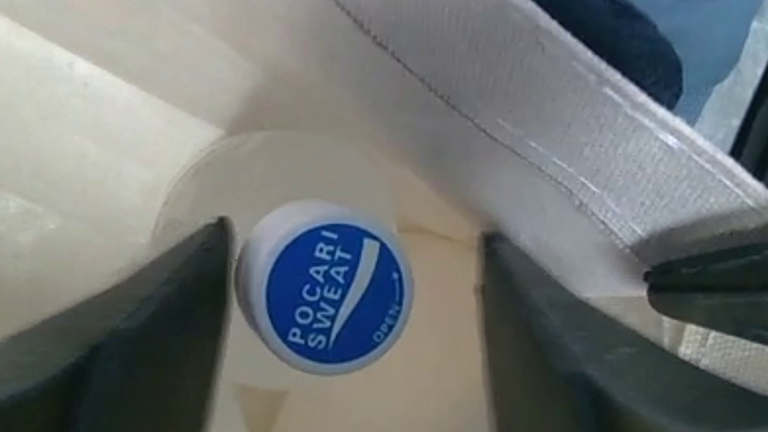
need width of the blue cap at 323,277 About 3.1 centimeters
